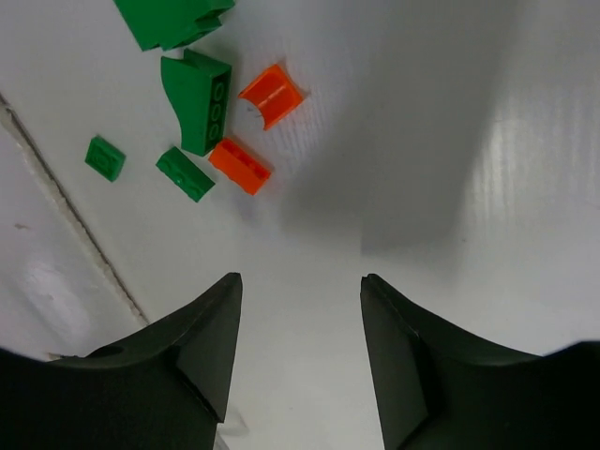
In this image, the depth of the spot at (419,299) is roughly 16.7 cm.
The image puts the spot at (147,123) at a depth of 15.7 cm.
The spot at (484,403) lies at roughly 5.1 cm from the camera.
Taking depth into account, the spot at (415,250) and the spot at (484,403) are 10.5 cm apart.
The actual distance between the spot at (563,98) and the spot at (419,299) is close to 9.5 cm.
As the crow flies, the spot at (147,123) to the spot at (109,240) is 8.5 cm.
The nearer to the camera, of the spot at (563,98) and the spot at (109,240), is the spot at (563,98).
In camera coordinates, the spot at (75,261) has a depth of 21.7 cm.
